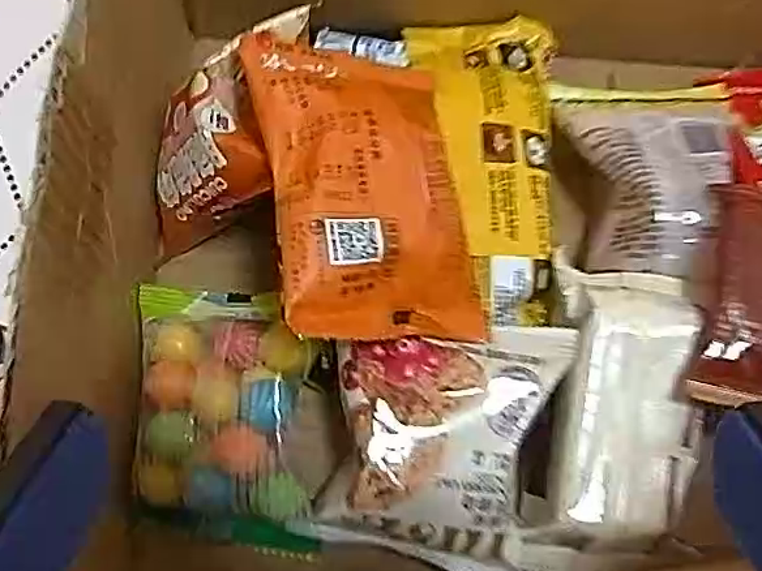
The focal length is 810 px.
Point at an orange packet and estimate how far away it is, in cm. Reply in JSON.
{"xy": [360, 168], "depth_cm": 22.1}
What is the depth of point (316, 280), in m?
0.204
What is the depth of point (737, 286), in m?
0.235
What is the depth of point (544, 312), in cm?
25.4
